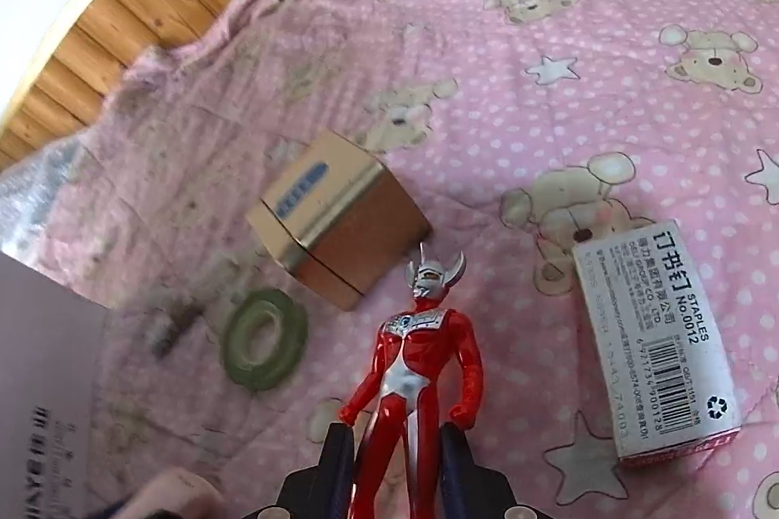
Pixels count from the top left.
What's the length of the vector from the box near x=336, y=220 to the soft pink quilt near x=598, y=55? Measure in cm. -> 16.5 centimetres
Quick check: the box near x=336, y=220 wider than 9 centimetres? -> no
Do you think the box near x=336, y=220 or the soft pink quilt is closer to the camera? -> The box is closer to the camera.
